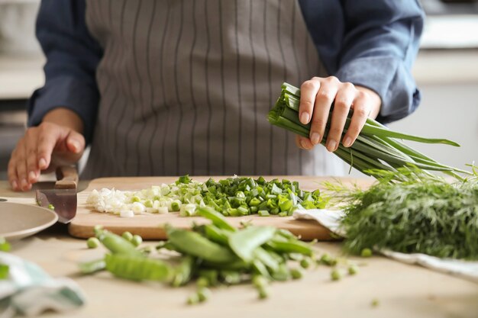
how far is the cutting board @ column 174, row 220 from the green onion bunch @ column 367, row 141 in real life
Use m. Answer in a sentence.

They're about 0.30 meters apart.

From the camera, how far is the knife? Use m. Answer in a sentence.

I'd estimate 1.53 meters.

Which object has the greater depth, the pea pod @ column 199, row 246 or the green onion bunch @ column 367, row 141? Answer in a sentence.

I think the green onion bunch.

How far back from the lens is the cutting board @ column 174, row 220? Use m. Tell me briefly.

Roughly 1.42 meters.

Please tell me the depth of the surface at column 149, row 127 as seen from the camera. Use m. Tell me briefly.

1.92 meters, roughly.

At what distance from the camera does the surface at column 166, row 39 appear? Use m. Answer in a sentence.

It's 1.88 meters away.

